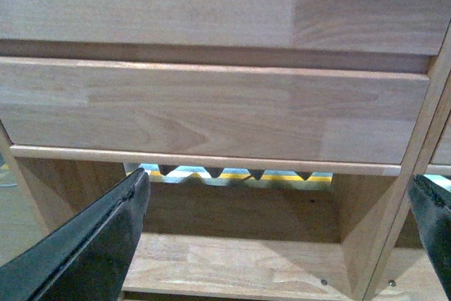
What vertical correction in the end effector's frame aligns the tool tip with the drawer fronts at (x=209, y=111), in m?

The up/down offset of the drawer fronts at (x=209, y=111) from the tool axis, in the gripper's own frame, is 0.138 m down.

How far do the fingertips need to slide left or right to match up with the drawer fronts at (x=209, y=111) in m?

Taken left-right from the claw, the drawer fronts at (x=209, y=111) are located 0.059 m left.

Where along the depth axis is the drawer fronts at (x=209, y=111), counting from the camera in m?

In this image, the depth of the drawer fronts at (x=209, y=111) is roughly 0.423 m.

